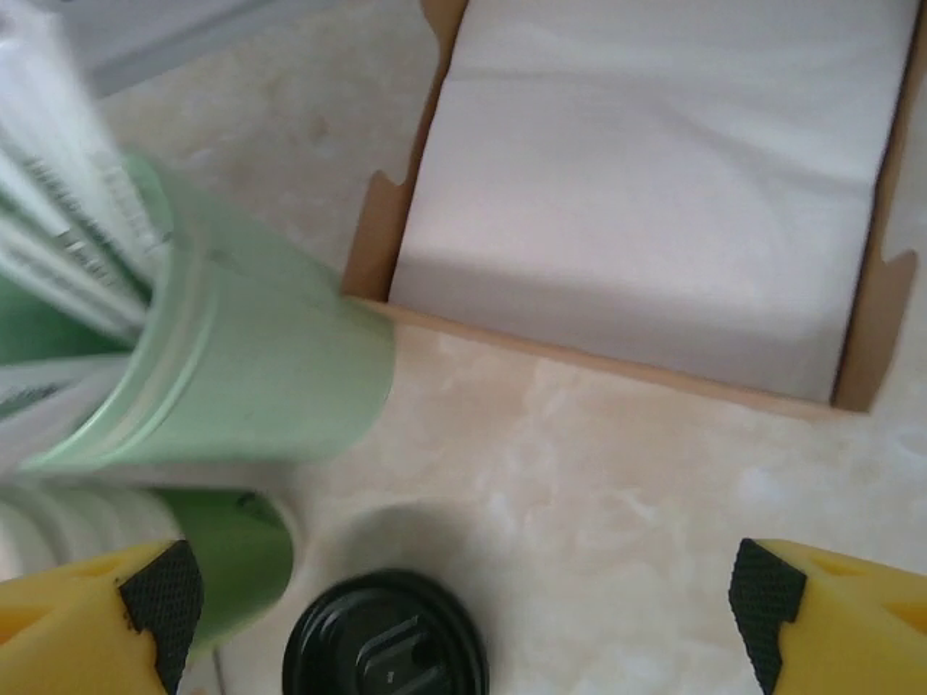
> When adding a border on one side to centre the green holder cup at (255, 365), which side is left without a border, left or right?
Right
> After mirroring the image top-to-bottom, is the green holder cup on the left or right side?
Left
